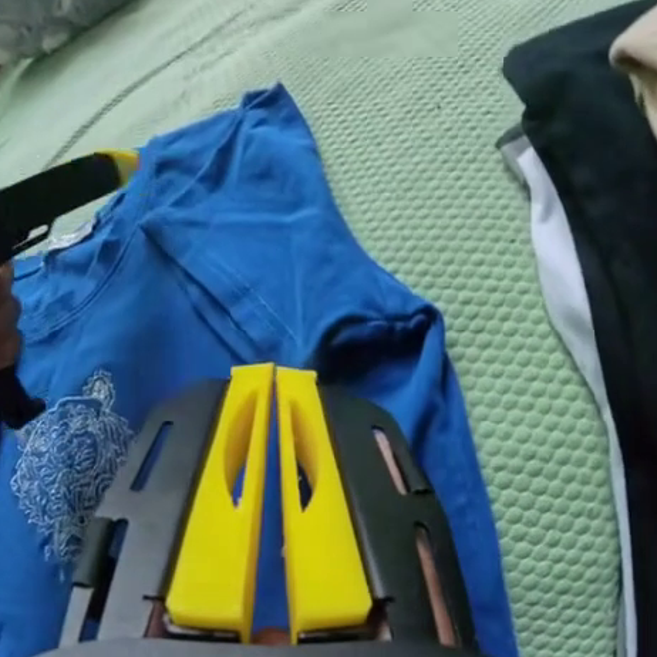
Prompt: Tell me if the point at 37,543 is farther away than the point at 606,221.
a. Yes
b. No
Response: a

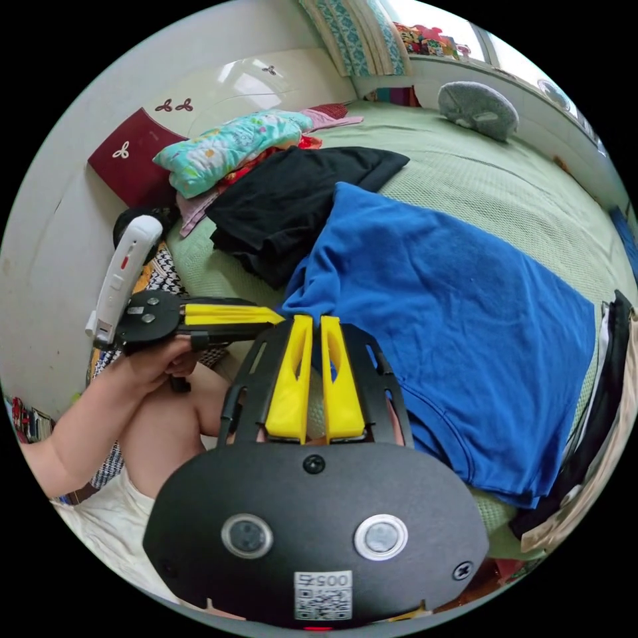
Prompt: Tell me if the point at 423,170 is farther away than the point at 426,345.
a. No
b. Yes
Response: b

